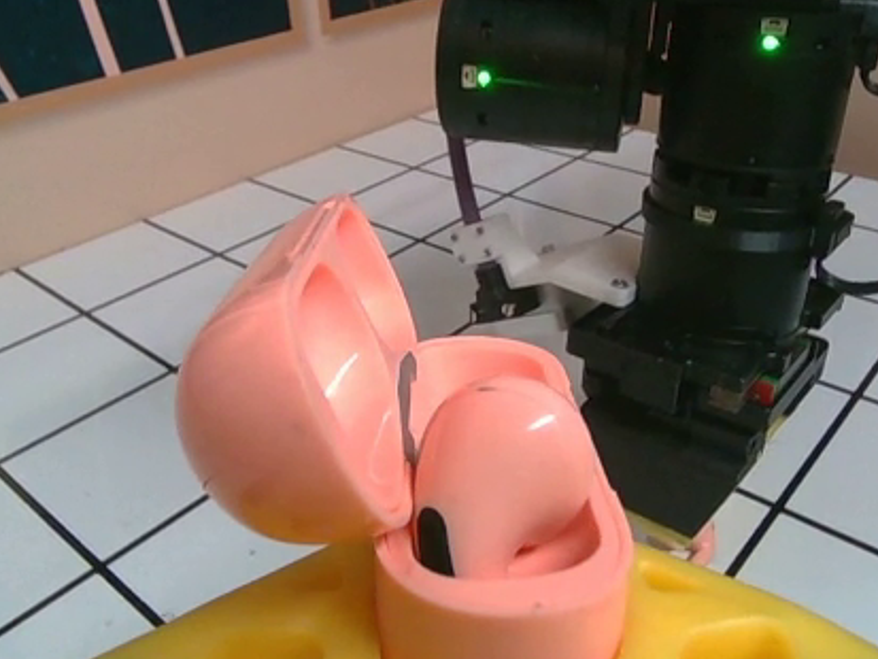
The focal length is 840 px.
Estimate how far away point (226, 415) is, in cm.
6.1
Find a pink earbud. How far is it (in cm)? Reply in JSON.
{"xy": [507, 449], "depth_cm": 7.1}
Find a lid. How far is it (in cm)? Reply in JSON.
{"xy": [309, 385], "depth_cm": 6.1}
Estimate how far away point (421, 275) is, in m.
0.55
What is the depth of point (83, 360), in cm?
47.4
